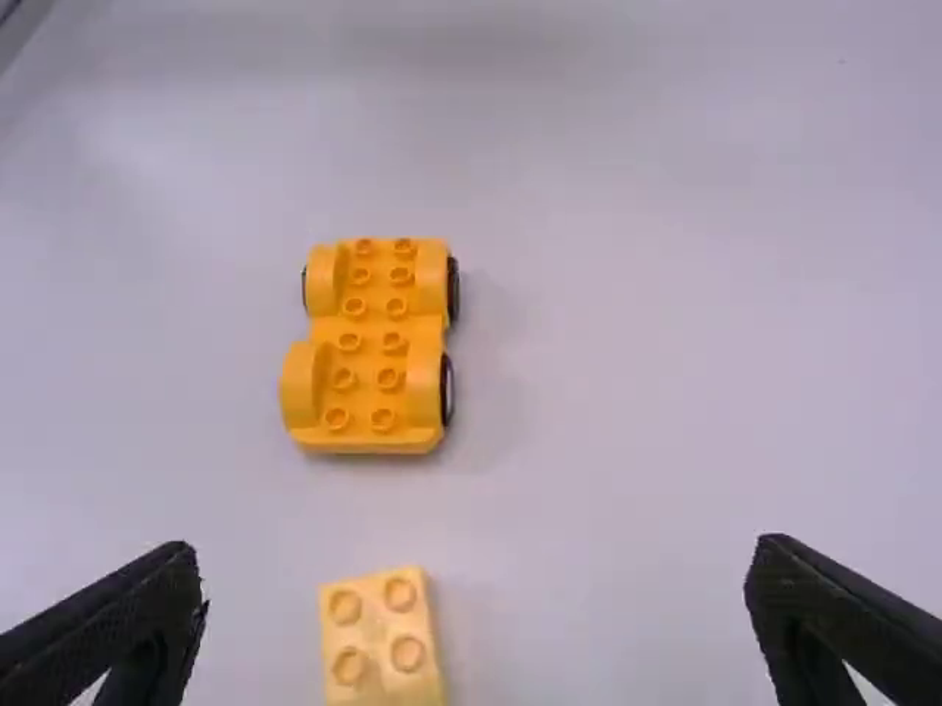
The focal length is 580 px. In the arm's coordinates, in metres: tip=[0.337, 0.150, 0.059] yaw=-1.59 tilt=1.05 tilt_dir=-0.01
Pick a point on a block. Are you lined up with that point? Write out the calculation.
Block: at (380, 655)
Spot straight below the gripper: (484, 654)
Error right in the picture ≈ -0.030 m
Error up in the picture ≈ -0.003 m
Picture right, in the arm's axes = (cos(yaw), sin(yaw)) = (cos(-1.59), sin(-1.59)) = (-0.019, -1.000)
Picture up, in the arm's axes = (-sin(yaw), cos(yaw)) = (1.000, -0.019)
Move = error right × picture right + error up × picture up = -0.030 × (-0.019, -1.000) + (-0.003) × (1.000, -0.019) = (-0.002, 0.030) m
Target = tip + move = (0.337, 0.150) + (-0.002, 0.030) = (0.335, 0.180) m
Length of the move = √((-0.002)² + 0.030²) = 0.030 m
Lined up (within 0.02 m)? 0.030 ≥ 0.02, so no
